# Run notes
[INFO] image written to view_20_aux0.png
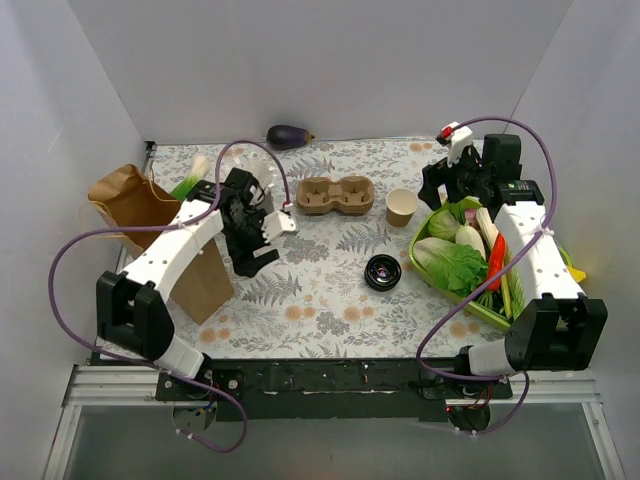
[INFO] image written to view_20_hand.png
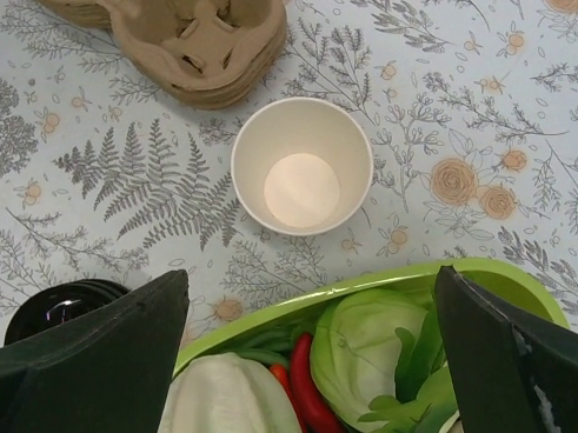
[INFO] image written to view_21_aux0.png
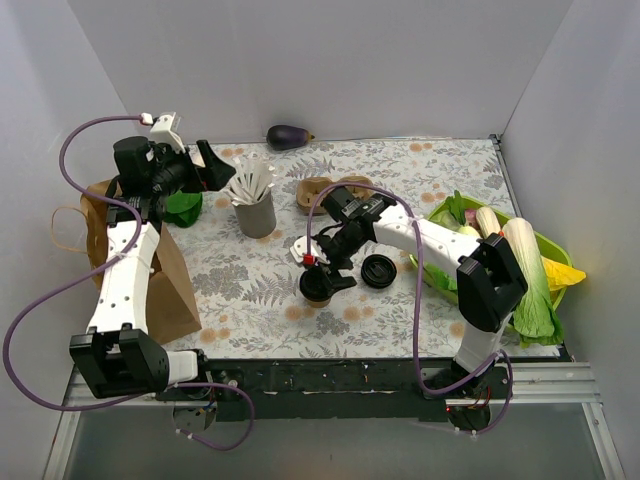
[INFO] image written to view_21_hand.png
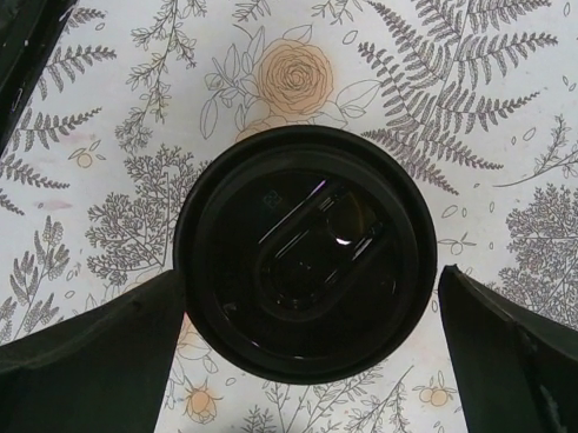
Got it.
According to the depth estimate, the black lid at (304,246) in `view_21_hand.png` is 14 cm from the camera.
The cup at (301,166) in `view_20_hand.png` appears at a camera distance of 38 cm.
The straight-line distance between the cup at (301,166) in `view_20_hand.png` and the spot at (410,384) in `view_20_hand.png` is 20 cm.
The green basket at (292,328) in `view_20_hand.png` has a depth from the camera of 31 cm.
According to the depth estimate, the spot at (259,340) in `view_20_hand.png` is 32 cm from the camera.
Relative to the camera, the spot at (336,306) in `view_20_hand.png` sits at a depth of 29 cm.
